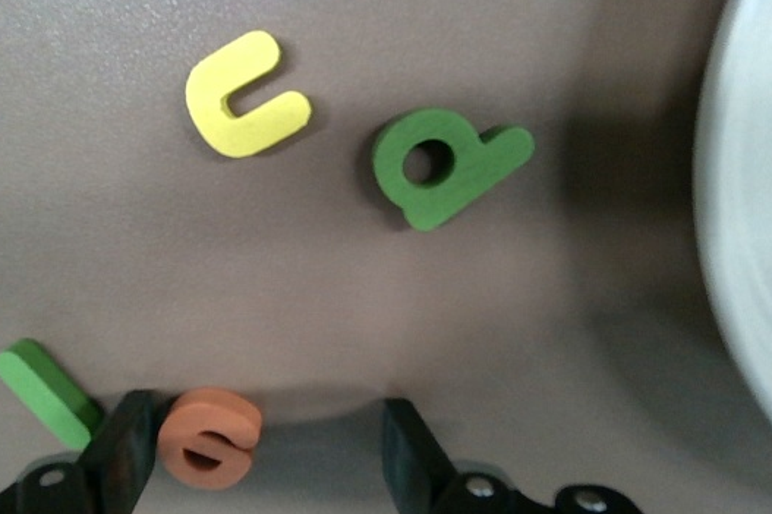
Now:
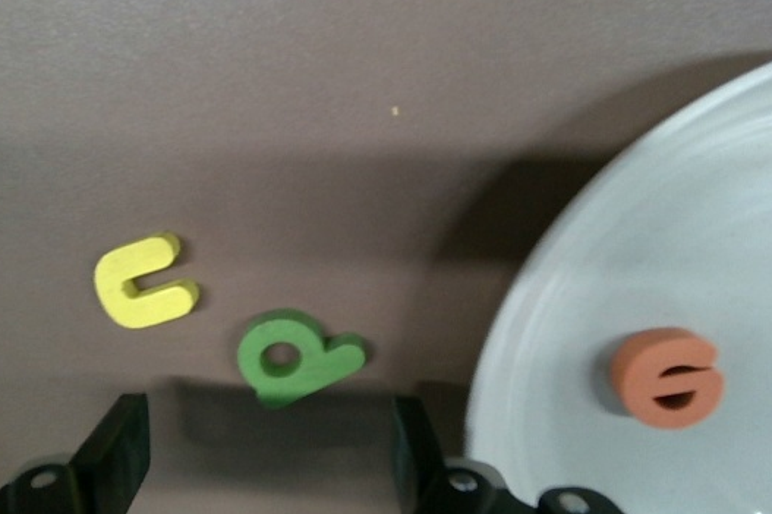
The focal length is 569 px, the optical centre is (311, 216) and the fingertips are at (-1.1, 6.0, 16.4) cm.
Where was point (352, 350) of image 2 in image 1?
[517, 135]
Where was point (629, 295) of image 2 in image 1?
out of view
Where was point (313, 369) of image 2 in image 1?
[471, 169]
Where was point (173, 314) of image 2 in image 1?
[289, 128]
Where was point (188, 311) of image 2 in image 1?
[306, 121]
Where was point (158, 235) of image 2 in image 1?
[256, 28]
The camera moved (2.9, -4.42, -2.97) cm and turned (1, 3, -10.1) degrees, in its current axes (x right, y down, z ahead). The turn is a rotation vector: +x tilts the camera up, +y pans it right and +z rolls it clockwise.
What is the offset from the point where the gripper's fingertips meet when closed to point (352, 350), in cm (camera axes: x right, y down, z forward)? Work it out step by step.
Same point in image 1: (517, 135)
Lens distortion: small
Corrected for the turn = (517, 135) rotated by (-1, -3, 10.1) degrees = (494, 180)
Shift in y = 180 - 350 = -170 px
Pixels from centre = 180 - 216 = -36 px
Depth = (focal length * move down - pixels from centre * move ahead) / shift = (569 * (-4.42) - (-36) * (-2.97)) / (-170) = (-2514.98 - 106.92) / (-170) = -2621.9 / (-170) = 15.4 cm
Right of the camera = (x - centre x) * depth / focal length = (352 - 311) * 15.4 / 569 = 1.1 cm
Down from the camera = (y - centre y) * depth / focal length = (350 - 216) * 15.4 / 569 = 3.6 cm
Offset = (right, down, depth) - fingertips = (1.1, 3.6, 15.4) - (-1.1, 6.0, 16.4) = (2.2, -2.4, -1.0) cm
Between the fingers? no
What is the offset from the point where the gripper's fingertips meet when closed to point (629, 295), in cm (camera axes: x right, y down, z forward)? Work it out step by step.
Same point in image 1: out of view, so can't triangulate
Estimated depth ≈ 14.6 cm
Right of the camera = (x - centre x) * depth / focal length = (629 - 311) * 14.6 / 569 = 8.2 cm
Down from the camera = (y - centre y) * depth / focal length = (295 - 216) * 14.6 / 569 = 2.0 cm
Offset = (right, down, depth) - fingertips = (8.2, 2.0, 14.6) - (-1.1, 6.0, 16.4) = (9.3, -4.0, -1.8) cm
Between the fingers? no
